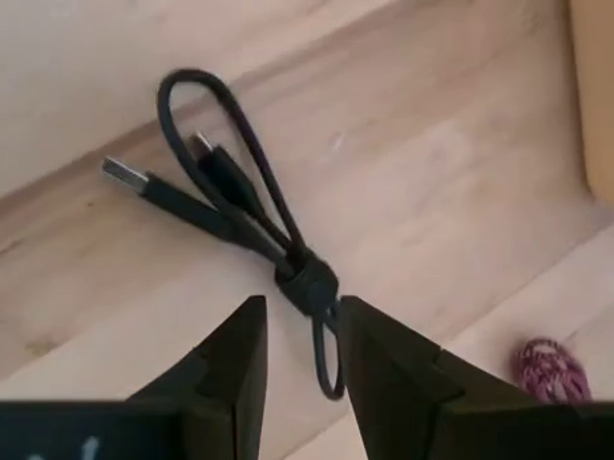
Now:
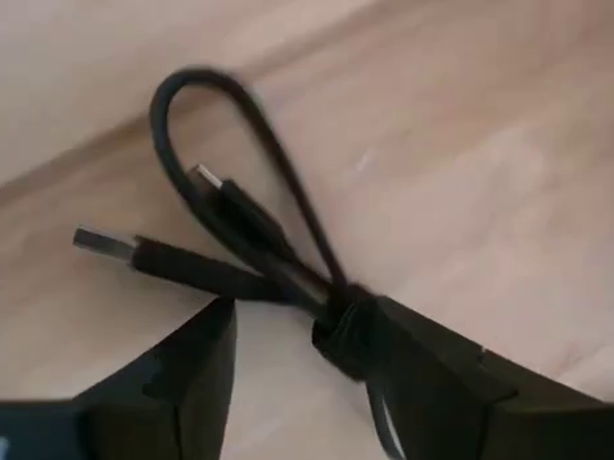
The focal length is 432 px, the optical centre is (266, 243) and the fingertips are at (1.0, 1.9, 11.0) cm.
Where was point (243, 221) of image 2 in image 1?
[226, 179]
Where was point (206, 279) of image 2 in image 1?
[197, 220]
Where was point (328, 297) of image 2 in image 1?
[287, 251]
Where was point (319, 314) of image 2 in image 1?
[280, 263]
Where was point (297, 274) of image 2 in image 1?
[263, 228]
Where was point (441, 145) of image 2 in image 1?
[389, 133]
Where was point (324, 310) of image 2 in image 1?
[285, 261]
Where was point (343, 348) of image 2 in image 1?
[299, 293]
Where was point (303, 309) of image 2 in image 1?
[267, 256]
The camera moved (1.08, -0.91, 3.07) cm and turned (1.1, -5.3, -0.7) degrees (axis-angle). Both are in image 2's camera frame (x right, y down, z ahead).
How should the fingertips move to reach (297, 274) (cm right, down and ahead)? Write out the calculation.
Match in image 1: (263, 228)
Lens distortion: small
Without the rotation = (263, 228) rotated by (-1.1, 5.3, 0.7) degrees = (303, 236)
Disparity in y = 236 - 274 = -38 px
Pixels from centre = 236 - 243 = -7 px
Depth = (focal length × move down - pixels from centre × move ahead) / disparity = (432 × (-0.91) - (-7) × 3.07) / (-38) = (-393.12 - (-21.49)) / (-38) = -371.63 / (-38) = 9.8 cm
Right of the camera = (x - centre x) × depth / focal length = (297 - 266) × 9.8 / 432 = 0.7 cm
Down from the camera = (y - centre y) × depth / focal length = (274 - 243) × 9.8 / 432 = 0.7 cm
Offset = (right, down, depth) - fingertips = (0.7, 0.7, 9.8) - (1.0, 1.9, 11.0) = (-0.3, -1.2, -1.2) cm
Between the fingers? maybe
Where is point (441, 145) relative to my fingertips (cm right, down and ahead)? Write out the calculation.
Match in image 1: (389, 133)
Lens distortion: small
Without the rotation = (389, 133) rotated by (-1.1, 5.3, 0.7) degrees = (434, 140)
Disparity in x = 434 - 441 = -7 px, too small to triangulate
Depth by eye ≈ 11.6 cm
Right of the camera = (x - centre x) × depth / focal length = (441 - 266) × 11.6 / 432 = 4.7 cm
Down from the camera = (y - centre y) × depth / focal length = (145 - 243) × 11.6 / 432 = -2.6 cm
Offset = (right, down, depth) - fingertips = (4.7, -2.6, 11.6) - (1.0, 1.9, 11.0) = (3.7, -4.5, 0.6) cm
Between the fingers? no
